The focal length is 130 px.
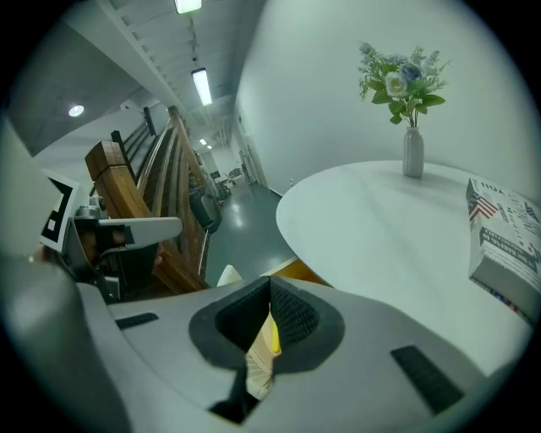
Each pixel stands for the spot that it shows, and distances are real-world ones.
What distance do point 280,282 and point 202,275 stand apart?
1356 millimetres

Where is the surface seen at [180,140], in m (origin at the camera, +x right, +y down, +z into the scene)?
(-1.569, -1.286, 1.765)

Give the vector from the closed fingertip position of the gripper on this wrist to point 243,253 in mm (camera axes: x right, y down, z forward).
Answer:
(-287, 360, 1227)

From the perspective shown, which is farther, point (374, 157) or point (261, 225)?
point (261, 225)

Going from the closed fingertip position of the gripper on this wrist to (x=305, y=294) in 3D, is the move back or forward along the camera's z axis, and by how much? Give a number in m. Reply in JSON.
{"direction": "back", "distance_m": 0.032}

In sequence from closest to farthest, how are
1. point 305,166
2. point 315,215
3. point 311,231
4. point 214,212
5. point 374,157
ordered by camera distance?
point 311,231, point 315,215, point 374,157, point 305,166, point 214,212

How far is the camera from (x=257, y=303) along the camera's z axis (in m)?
0.086

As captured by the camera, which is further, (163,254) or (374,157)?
(163,254)

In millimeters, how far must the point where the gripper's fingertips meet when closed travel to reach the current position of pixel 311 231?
120

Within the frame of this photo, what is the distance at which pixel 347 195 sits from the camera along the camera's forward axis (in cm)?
25.5

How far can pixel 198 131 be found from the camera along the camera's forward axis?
2.967 meters

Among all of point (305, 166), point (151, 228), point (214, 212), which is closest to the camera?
point (151, 228)

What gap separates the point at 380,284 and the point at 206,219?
202.7 centimetres

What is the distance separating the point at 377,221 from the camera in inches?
6.47

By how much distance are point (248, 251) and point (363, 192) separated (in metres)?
1.253

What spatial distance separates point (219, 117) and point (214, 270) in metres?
3.896

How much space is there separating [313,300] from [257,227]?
1.638m

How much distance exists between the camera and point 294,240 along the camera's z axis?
7.64 inches

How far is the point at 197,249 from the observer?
4.224 ft

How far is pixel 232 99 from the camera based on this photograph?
2.296 metres

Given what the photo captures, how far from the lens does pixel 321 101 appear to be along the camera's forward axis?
0.590 meters

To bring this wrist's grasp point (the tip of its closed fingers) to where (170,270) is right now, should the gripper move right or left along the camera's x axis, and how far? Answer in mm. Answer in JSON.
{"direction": "left", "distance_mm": 585}

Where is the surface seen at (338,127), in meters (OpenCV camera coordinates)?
(0.381, -0.496, 0.593)

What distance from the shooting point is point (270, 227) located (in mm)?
1601

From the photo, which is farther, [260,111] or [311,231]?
[260,111]

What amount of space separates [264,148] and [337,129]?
1.538 m

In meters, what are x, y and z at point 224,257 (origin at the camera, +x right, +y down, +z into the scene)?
(-0.525, 0.478, 1.356)
